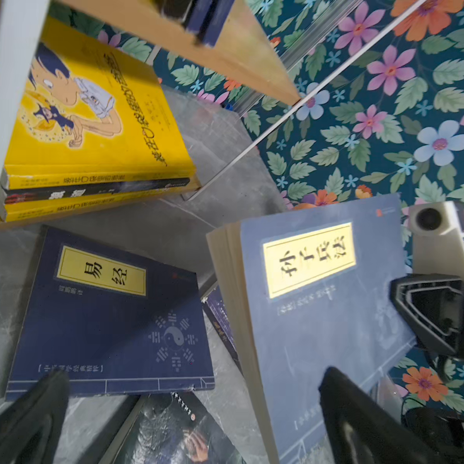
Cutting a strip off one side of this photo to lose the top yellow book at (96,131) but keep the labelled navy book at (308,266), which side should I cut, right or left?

Left

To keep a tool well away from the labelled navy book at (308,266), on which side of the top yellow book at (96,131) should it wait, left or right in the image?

Left

